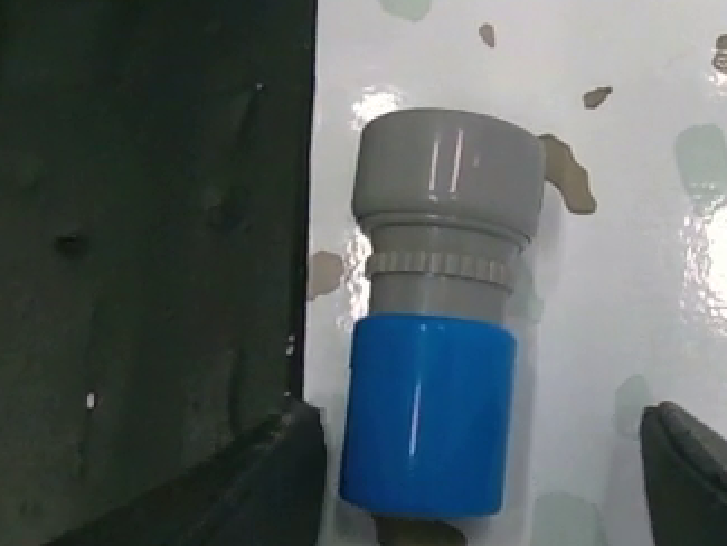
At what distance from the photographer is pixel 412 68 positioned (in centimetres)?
17.9

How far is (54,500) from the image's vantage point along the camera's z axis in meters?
0.17

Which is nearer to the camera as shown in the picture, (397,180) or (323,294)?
(397,180)

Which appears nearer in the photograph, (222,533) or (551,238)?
(222,533)

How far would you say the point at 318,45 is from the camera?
184 mm

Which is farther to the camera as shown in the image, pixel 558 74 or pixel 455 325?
pixel 558 74

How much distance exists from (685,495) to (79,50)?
0.15 meters

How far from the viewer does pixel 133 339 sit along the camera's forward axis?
173 millimetres

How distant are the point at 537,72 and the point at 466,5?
2.1cm

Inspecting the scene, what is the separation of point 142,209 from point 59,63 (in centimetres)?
3.7

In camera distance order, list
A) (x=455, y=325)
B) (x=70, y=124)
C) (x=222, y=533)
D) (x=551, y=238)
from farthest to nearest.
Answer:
(x=70, y=124) → (x=551, y=238) → (x=455, y=325) → (x=222, y=533)

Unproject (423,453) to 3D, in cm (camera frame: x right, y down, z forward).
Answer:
(1.0, 2.8, 13.6)

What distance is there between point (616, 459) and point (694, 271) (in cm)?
3.8

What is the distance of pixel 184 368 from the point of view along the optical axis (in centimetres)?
17.0

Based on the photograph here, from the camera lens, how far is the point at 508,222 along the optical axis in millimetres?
145

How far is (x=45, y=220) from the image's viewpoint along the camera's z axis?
181 mm

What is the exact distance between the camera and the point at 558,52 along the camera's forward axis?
0.572ft

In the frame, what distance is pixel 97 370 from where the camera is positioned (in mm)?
172

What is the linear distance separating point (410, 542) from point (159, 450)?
0.161 ft

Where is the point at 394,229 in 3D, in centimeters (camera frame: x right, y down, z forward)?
(0.5, -0.7, 14.5)

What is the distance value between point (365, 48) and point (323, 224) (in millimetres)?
38

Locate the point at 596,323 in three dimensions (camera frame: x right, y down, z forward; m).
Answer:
(0.043, 0.009, 0.160)

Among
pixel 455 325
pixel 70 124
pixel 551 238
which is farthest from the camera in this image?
pixel 70 124
